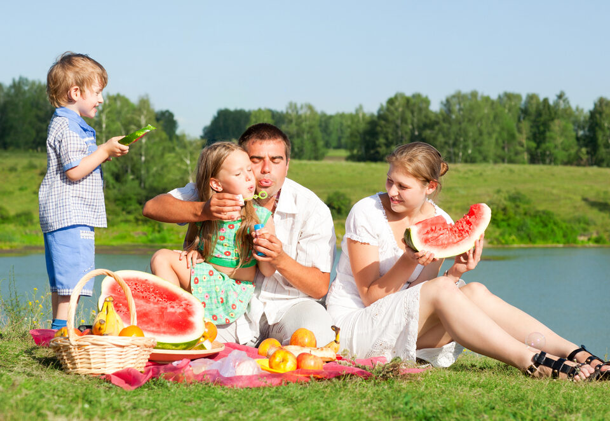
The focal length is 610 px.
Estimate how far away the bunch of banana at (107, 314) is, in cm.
364.6
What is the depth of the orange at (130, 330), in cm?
365.2
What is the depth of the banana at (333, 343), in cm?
440.6
